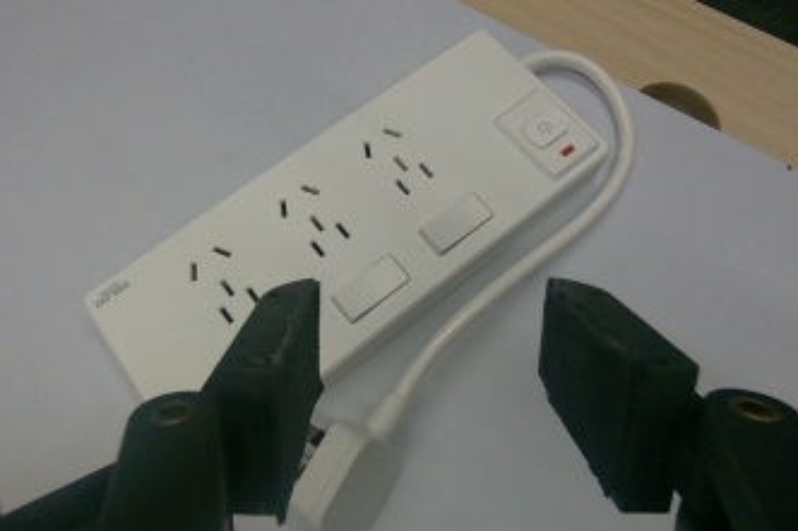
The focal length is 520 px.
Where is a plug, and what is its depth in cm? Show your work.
Location: (349, 474)
Endpoints: (320, 527), (371, 435)
Size in pixels = sqrt((371 - 320)^2 + (527 - 435)^2) = 105 px
Real size: about 3.3 cm
Depth = focal length * real size / size in pixels = 520 * 3.3 / 105 = 16.3 cm
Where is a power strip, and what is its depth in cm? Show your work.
Location: (373, 217)
Endpoints: (138, 385), (556, 98)
Size in pixels = sqrt((556 - 138)^2 + (385 - 98)^2) = 507 px
Real size: about 20.8 cm
Depth = focal length * real size / size in pixels = 520 * 20.8 / 507 = 21.3 cm
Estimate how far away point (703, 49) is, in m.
0.293
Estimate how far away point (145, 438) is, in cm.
6.4
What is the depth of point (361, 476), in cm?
17.9
